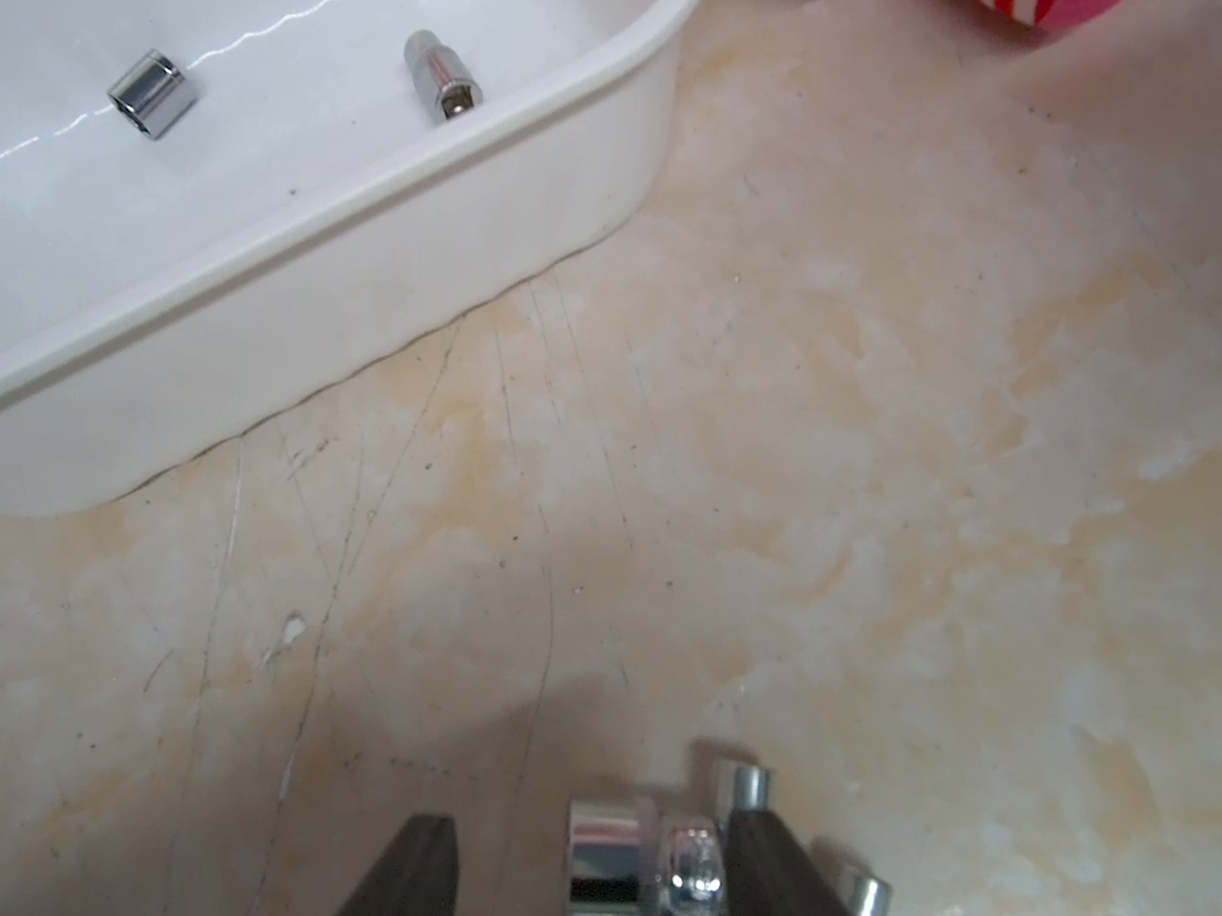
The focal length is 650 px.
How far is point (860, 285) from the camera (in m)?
0.185
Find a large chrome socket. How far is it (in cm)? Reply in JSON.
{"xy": [611, 870], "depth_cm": 12.3}
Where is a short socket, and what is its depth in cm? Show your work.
Pixel: (154, 95)
Endpoints: (129, 118), (179, 68)
Span in pixels = √((179 - 129)² + (118 - 68)²) = 71 px
Actual span ≈ 2.3 cm
Depth = focal length · actual span / span in pixels = 650 · 2.3 / 71 = 21.1 cm
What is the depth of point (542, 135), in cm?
13.9
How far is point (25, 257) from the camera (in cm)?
20.9
